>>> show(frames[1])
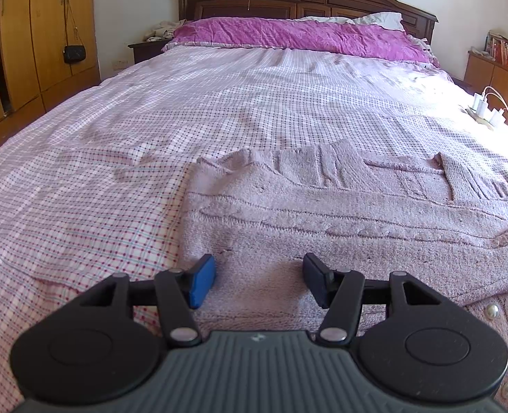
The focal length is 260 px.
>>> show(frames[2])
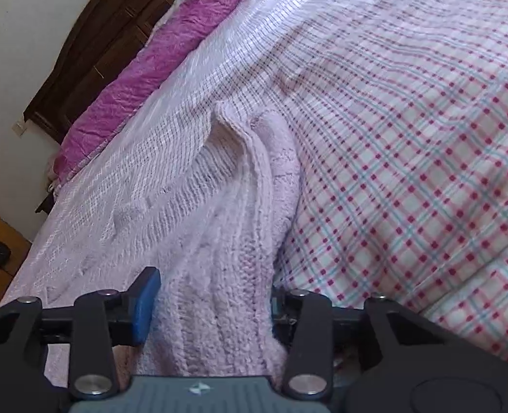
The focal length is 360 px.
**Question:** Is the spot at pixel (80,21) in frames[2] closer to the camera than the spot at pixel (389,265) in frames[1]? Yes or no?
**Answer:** No

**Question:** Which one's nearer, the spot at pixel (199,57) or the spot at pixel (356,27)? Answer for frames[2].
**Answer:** spot at pixel (356,27)

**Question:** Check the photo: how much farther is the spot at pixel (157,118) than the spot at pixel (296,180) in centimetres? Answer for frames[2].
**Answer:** 55.8

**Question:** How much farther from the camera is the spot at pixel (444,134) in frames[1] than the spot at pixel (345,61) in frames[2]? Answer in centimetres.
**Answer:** 17.3

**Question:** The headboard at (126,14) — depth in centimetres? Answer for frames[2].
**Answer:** 175.9

